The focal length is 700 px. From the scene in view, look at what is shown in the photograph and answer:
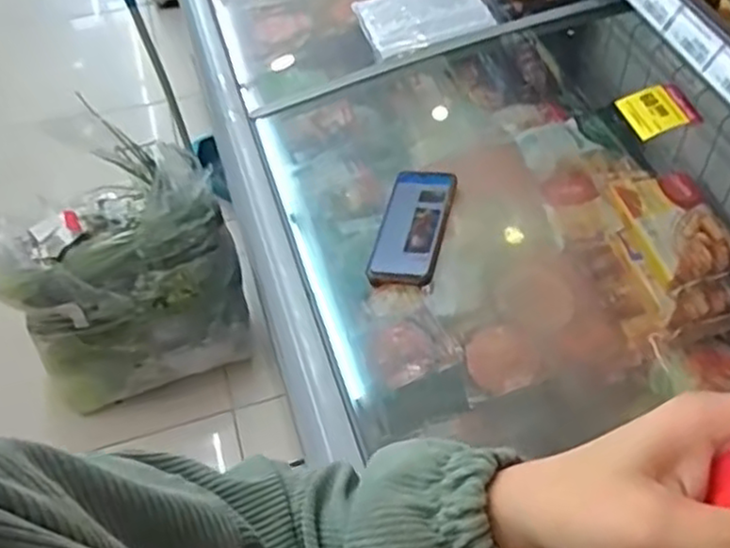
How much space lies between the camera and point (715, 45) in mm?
787

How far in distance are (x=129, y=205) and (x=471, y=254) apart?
846 millimetres

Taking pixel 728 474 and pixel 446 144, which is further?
pixel 446 144

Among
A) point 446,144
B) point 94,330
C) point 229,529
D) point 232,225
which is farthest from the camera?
point 232,225

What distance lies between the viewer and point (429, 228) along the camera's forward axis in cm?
83.3

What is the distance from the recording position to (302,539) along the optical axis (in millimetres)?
346

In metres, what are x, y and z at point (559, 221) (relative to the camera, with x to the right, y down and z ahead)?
(0.359, -0.097, 1.267)

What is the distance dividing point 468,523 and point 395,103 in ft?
4.474

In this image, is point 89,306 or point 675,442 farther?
point 89,306

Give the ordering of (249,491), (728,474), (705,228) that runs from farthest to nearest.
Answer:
(705,228) > (249,491) > (728,474)

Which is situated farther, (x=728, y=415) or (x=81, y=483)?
(x=81, y=483)

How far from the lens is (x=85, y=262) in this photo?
1.590 meters

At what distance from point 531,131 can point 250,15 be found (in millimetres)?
721

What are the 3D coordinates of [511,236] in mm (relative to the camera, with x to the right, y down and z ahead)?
(255, -65, 1207)

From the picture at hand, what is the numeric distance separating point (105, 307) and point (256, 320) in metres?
0.338

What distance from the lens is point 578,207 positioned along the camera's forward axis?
128.2cm

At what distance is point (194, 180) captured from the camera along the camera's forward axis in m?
1.590

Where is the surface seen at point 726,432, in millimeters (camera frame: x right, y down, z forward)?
(126, 55, 232)

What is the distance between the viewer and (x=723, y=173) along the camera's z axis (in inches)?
46.93

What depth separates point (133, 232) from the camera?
155.7 centimetres

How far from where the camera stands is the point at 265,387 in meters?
1.740

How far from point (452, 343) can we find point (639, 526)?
90.2 centimetres

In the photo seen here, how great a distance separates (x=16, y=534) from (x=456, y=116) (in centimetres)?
138.4
